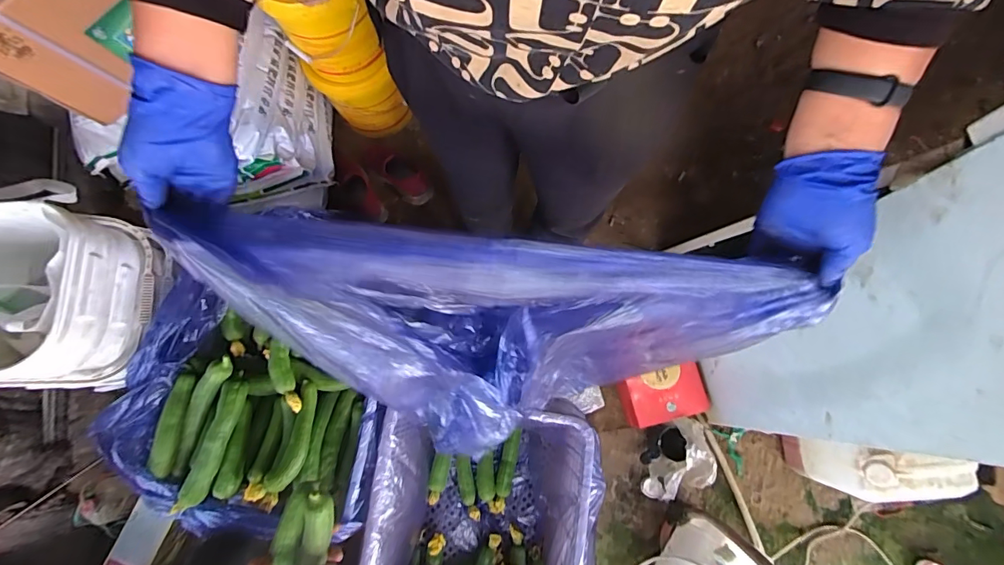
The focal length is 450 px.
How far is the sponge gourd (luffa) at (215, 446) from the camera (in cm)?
83.7
